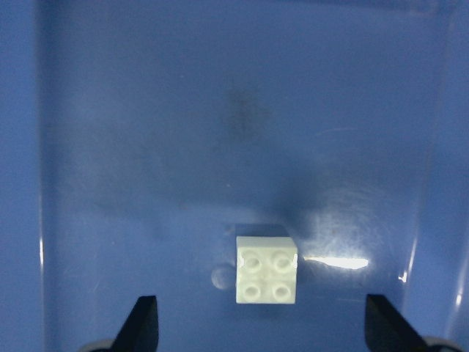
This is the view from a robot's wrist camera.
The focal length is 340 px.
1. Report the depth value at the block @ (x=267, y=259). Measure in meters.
I'd estimate 0.187 meters.
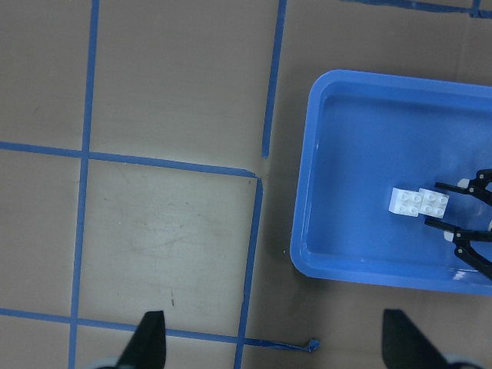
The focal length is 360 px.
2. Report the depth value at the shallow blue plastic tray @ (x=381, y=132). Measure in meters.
I'd estimate 0.474 meters.
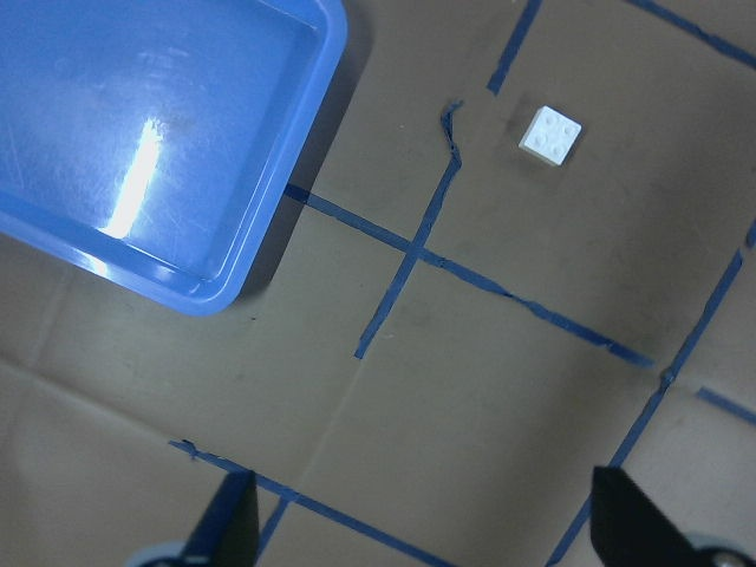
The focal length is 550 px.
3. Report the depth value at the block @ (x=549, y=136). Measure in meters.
I'd estimate 0.405 meters.
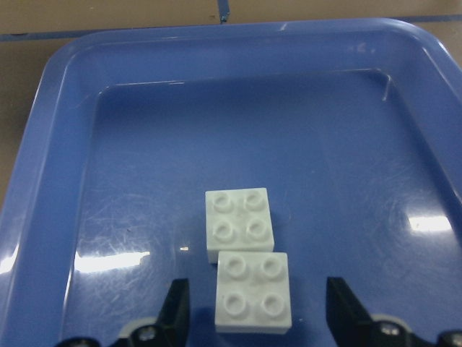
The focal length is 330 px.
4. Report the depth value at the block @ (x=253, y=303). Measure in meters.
I'd estimate 0.142 meters.
